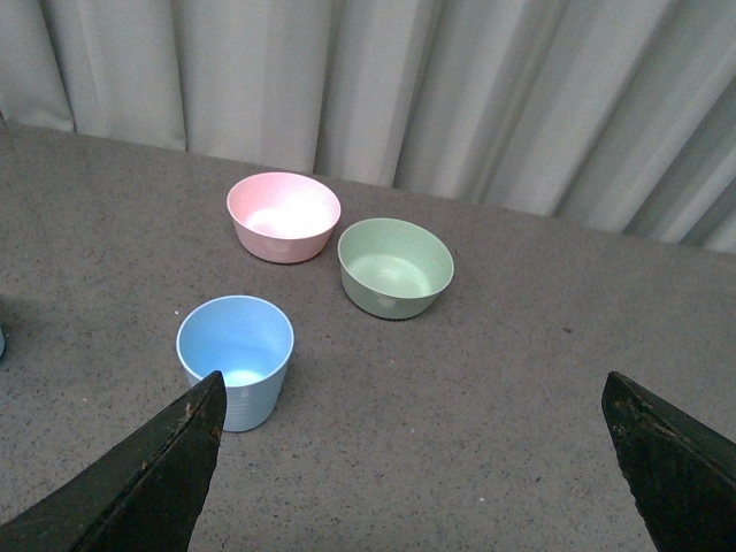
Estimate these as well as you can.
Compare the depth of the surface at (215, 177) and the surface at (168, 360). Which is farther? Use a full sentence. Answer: Comparing the surface at (215, 177) with the surface at (168, 360), the object at greater depth is the surface at (215, 177).
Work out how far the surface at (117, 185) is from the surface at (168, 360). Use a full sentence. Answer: The surface at (117, 185) and the surface at (168, 360) are 262 millimeters apart.
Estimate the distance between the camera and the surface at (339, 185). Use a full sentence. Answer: As far as I can tell, the surface at (339, 185) is 617 millimeters from the camera.
